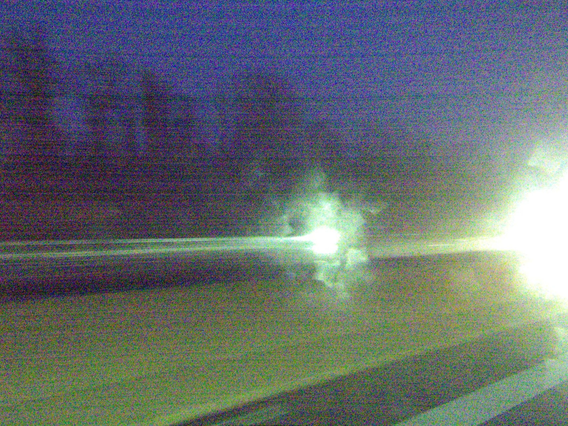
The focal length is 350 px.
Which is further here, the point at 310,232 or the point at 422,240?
the point at 310,232

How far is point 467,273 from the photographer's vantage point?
4.93 meters

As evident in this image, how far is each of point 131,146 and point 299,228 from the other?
36.8 meters

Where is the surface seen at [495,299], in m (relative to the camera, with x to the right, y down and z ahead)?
(3.08, 1.21, 5.21)

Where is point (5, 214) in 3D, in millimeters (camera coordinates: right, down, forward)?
(-25233, 149, 30680)

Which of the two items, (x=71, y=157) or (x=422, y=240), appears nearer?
(x=422, y=240)

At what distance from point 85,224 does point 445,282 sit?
3592cm

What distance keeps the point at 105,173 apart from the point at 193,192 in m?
10.3

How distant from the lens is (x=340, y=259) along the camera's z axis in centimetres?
585

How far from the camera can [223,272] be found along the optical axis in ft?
12.4

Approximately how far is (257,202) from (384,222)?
27.5 m

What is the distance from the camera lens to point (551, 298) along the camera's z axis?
19.6 ft

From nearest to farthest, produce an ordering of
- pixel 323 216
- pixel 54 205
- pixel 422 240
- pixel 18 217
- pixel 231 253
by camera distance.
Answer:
1. pixel 422 240
2. pixel 231 253
3. pixel 18 217
4. pixel 54 205
5. pixel 323 216

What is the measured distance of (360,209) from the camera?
5767 centimetres

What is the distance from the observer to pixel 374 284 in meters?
3.90

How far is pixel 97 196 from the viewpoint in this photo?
128 feet

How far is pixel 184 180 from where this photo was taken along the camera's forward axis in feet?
133

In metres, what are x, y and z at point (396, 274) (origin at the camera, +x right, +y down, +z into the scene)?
(1.31, 0.70, 4.15)

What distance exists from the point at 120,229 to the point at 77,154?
40.5 ft

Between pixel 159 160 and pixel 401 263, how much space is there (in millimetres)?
38456

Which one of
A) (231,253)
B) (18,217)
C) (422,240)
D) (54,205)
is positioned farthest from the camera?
(54,205)

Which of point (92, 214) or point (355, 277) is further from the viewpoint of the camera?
point (92, 214)

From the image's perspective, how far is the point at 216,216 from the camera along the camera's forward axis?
43.7 m
